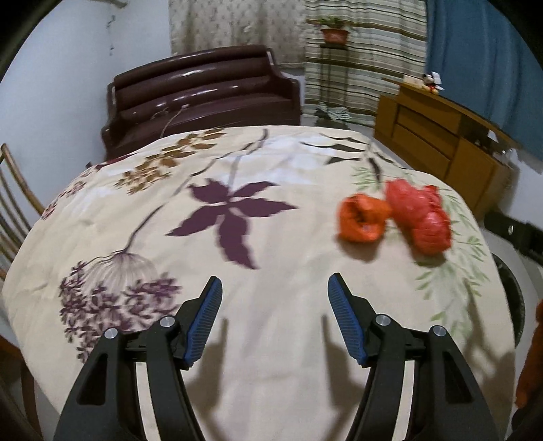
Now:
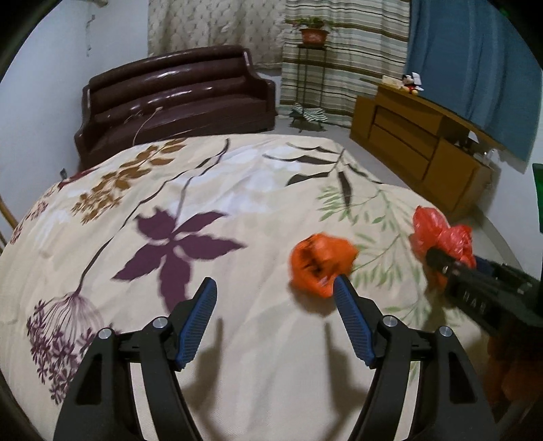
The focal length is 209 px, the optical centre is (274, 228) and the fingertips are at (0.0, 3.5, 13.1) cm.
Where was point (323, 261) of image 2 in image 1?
[366, 211]
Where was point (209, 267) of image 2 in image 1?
[265, 222]
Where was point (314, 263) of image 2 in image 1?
[358, 214]
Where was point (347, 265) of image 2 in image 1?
[384, 218]
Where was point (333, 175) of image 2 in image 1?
[364, 160]
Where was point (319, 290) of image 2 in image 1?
[365, 235]
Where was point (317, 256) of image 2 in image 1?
[361, 207]
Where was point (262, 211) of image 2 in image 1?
[306, 183]
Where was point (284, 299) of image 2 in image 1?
[332, 248]
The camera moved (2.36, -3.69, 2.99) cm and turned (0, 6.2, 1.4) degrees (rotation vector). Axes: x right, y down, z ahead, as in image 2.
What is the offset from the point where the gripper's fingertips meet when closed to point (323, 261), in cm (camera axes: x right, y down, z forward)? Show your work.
Same point in image 1: (366, 211)
Lens distortion: small
Corrected for the turn = (366, 211) rotated by (0, -6.2, -1.4) degrees = (340, 210)
Parallax in y = 210 − 261 = -51 px
Pixels from centre = 210 − 228 = -18 px
Depth = (focal length × move down − pixels from centre × move ahead) / parallax = (209 × (-3.69) − (-18) × 2.99) / (-51) = (-771.21 − (-53.82)) / (-51) = -717.39 / (-51) = 14.1 cm
Right of the camera = (x − centre x) × depth / focal length = (323 − 274) × 14.1 / 209 = 3.3 cm
Down from the camera = (y − centre y) × depth / focal length = (261 − 228) × 14.1 / 209 = 2.2 cm
Offset = (right, down, depth) − fingertips = (3.3, 2.2, 14.1) − (0.0, 3.5, 13.1) = (3.3, -1.3, 1.0) cm
Would the fingertips close on that exact spot? maybe
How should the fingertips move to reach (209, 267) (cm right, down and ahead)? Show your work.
Same point in image 1: (265, 222)
Lens distortion: small
Corrected for the turn = (265, 222) rotated by (0, -6.2, -1.4) degrees = (242, 222)
Parallax in y = 222 − 267 = -45 px
Pixels from centre = 222 − 228 = -6 px
Depth = (focal length × move down − pixels from centre × move ahead) / parallax = (209 × (-3.69) − (-6) × 2.99) / (-45) = (-771.21 − (-17.94)) / (-45) = -753.27 / (-45) = 16.7 cm
Right of the camera ≈ -5.4 cm
Down from the camera ≈ 3.3 cm
Offset = (right, down, depth) − fingertips = (-5.4, 3.3, 16.7) − (0.0, 3.5, 13.1) = (-5.4, -0.2, 3.6) cm
Would the fingertips close on that exact spot? no
